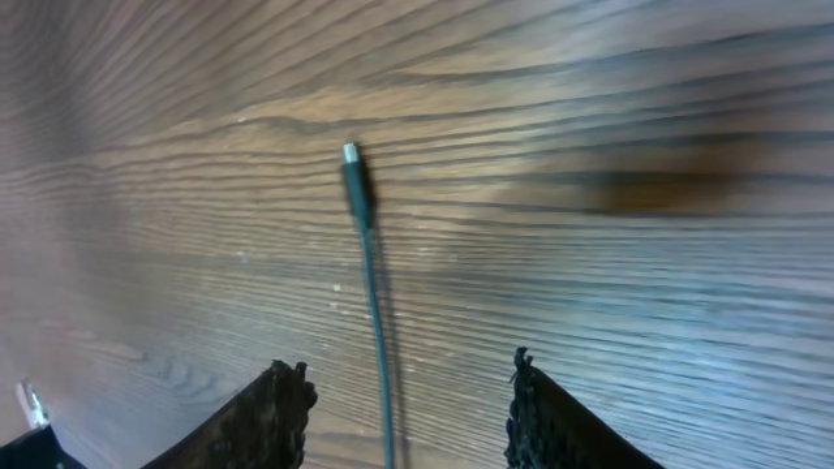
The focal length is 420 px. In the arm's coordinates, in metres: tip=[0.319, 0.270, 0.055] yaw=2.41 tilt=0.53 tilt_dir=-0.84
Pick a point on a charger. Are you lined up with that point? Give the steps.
Charger: pixel (374, 313)
Where the gripper would land: (507, 275)
Error right in the image ≈ -0.057 m
Error up in the image ≈ -0.032 m
Image right, in the arm's axes = (cos(yaw), sin(yaw)) = (cos(2.41), sin(2.41)) = (-0.744, 0.668)
Image up, in the arm's axes = (-sin(yaw), cos(yaw)) = (-0.668, -0.744)
Move = error right × image right + error up × image up = -0.057 × (-0.744, 0.668) + (-0.032) × (-0.668, -0.744) = (0.064, -0.014) m
Goal = tip + move = (0.319, 0.270) + (0.064, -0.014) = (0.383, 0.256) m
Length of the move = √(0.064² + (-0.014)²) = 0.066 m
Lined up (within 0.02 m)? 0.066 ≥ 0.02, so no
